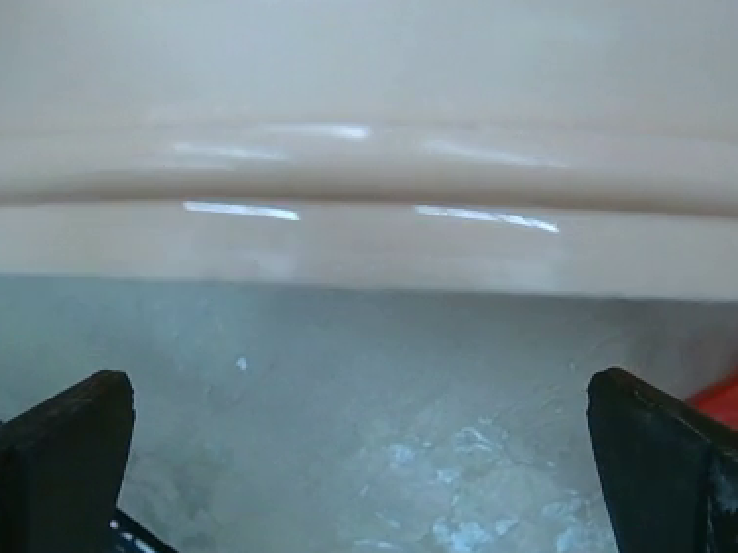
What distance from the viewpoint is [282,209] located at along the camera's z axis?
0.322 ft

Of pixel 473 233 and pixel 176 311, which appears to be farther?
pixel 176 311

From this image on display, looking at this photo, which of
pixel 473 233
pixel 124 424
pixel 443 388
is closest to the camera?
pixel 473 233

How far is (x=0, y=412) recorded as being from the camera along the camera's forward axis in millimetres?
379

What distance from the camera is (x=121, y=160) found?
0.10 metres

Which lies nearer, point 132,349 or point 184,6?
point 184,6

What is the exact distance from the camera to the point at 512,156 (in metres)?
0.09

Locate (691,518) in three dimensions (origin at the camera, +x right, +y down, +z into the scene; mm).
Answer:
(43, 32, 102)

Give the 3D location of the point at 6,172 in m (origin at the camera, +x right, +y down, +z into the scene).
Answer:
(-0.053, -0.015, 0.112)

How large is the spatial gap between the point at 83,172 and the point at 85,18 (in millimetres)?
23

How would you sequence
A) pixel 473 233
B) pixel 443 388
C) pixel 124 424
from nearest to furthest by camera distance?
pixel 473 233, pixel 124 424, pixel 443 388

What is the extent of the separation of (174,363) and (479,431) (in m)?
0.14

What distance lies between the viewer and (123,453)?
14.1 centimetres

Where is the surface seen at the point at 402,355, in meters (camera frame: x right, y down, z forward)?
(0.014, 0.034, 0.332)

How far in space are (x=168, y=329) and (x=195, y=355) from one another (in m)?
0.02

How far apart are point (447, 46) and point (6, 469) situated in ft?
0.25

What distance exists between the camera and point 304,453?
0.34 meters

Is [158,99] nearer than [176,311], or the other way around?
[158,99]

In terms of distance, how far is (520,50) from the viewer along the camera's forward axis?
0.10m

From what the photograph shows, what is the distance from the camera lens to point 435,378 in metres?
0.33

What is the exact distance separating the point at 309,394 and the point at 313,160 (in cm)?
25.8

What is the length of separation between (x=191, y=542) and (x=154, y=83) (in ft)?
0.99

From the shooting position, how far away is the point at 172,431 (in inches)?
14.13
